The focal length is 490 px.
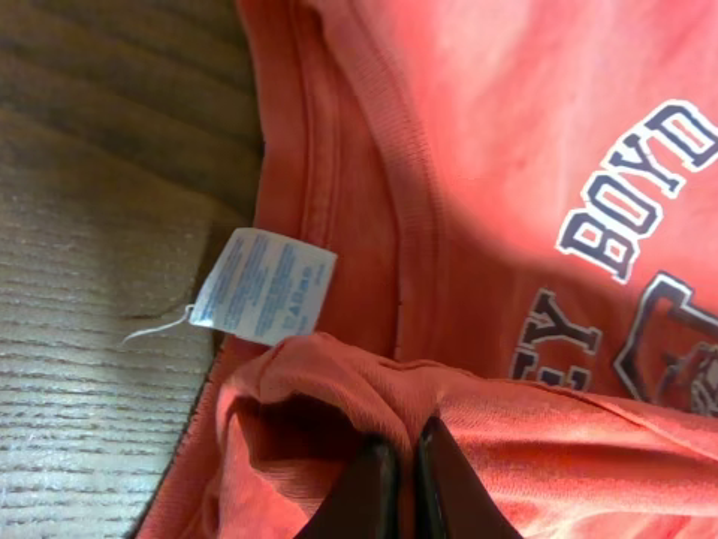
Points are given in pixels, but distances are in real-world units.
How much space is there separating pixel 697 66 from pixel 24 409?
0.892ft

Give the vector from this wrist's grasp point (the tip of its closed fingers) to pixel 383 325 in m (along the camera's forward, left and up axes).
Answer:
(0.071, 0.000, 0.015)

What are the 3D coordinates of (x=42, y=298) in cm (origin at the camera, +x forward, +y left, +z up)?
(13.5, 8.2, -0.8)

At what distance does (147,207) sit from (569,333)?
16.2cm

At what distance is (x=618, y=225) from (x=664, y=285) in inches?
1.71

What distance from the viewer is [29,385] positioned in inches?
5.38

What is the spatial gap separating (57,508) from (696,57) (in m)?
0.282

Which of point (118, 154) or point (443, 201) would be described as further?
point (443, 201)

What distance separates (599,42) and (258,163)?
0.137m

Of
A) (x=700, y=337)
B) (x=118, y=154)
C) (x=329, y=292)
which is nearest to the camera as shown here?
(x=118, y=154)

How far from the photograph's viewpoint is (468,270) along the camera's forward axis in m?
0.177

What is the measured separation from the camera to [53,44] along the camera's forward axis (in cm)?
12.9

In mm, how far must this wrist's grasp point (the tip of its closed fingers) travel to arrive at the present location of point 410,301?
76

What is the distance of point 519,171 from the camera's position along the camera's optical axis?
17.8 cm

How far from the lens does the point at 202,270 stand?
0.148 meters

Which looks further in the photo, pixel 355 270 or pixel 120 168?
pixel 355 270

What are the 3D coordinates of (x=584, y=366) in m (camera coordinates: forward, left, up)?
(0.198, -0.096, -0.041)

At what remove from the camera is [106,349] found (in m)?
0.142

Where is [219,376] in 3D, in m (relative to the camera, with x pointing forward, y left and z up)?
(0.152, 0.042, -0.032)

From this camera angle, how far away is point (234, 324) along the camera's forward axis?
0.150 meters

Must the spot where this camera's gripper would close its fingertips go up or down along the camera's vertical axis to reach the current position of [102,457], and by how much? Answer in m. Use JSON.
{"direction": "down", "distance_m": 0.019}

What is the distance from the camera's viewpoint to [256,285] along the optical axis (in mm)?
151

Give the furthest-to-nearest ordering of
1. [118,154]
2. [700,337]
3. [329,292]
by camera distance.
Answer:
[700,337] → [329,292] → [118,154]

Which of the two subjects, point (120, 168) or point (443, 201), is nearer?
point (120, 168)

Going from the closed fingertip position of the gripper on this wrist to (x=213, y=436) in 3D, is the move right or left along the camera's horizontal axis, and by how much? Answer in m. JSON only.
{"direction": "left", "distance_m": 0.053}

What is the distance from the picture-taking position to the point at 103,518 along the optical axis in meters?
0.147

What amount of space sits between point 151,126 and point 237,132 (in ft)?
0.073
